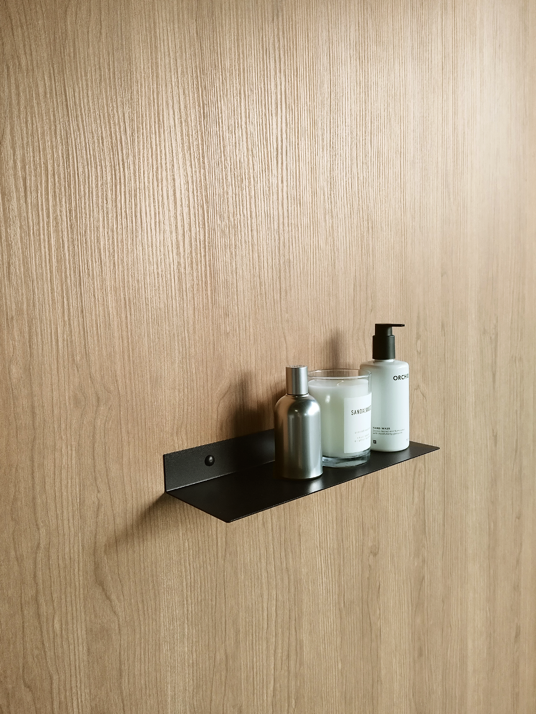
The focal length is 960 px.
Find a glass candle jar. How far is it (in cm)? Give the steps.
Location: (343, 414)
Edges: (338, 369), (349, 466)
Apparent size = √((349 − 338)² + (466 − 369)²) = 98 px
Real size ≈ 12.3 cm
Depth = focal length × real size / apparent size = 960 × 12.3 / 98 = 120.5 cm
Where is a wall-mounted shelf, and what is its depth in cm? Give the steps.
Location: (253, 474)
Edges: (164, 481), (438, 446)
Apparent size = √((438 − 164)² + (481 − 446)²) = 276 px
Real size ≈ 34.0 cm
Depth = focal length × real size / apparent size = 960 × 34.0 / 276 = 118.3 cm
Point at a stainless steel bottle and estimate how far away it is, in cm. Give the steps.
Location: (298, 429)
Edges: (297, 366), (298, 477)
Apparent size = √((298 − 297)² + (477 − 366)²) = 111 px
Real size ≈ 13.6 cm
Depth = focal length × real size / apparent size = 960 × 13.6 / 111 = 117.6 cm
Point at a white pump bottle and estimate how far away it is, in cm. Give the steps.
Location: (388, 393)
Edges: (384, 324), (392, 450)
Apparent size = √((392 − 384)² + (450 − 324)²) = 126 px
Real size ≈ 17.0 cm
Depth = focal length × real size / apparent size = 960 × 17.0 / 126 = 129.5 cm
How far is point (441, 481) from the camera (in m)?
1.53
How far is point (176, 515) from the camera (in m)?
1.17
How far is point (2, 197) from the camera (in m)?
1.01
